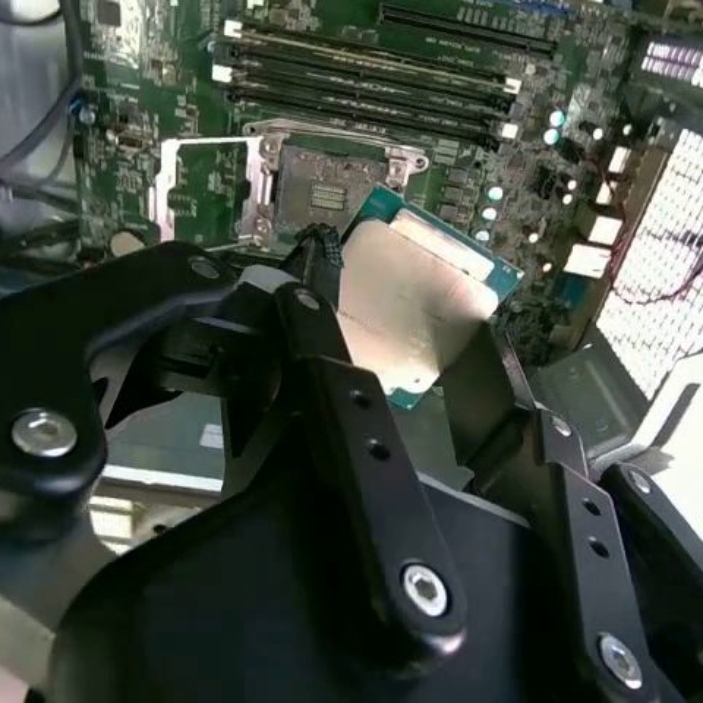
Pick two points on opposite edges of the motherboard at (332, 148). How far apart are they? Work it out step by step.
Real span ≈ 27.9 cm
Edges: (80, 141), (588, 156)
Span in pixels = √((588 − 80)² + (156 − 141)²) = 508 px
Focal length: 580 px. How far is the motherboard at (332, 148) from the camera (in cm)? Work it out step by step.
Depth = focal length × real span ÷ span in pixels = 580 × 27.9 ÷ 508 = 31.9 cm
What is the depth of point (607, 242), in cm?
31.9
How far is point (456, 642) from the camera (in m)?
0.061
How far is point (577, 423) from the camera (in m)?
0.293
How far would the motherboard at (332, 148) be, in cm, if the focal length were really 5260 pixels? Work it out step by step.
Depth = focal length × real span ÷ span in pixels = 5260 × 27.9 ÷ 508 = 288.9 cm
